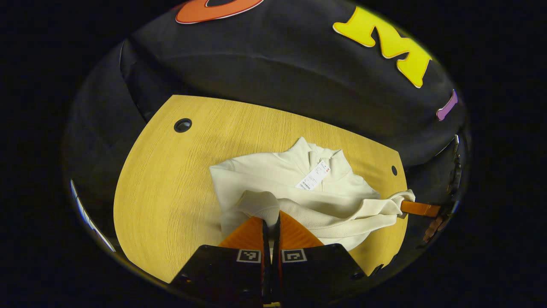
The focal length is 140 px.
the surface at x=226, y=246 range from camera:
7 centimetres
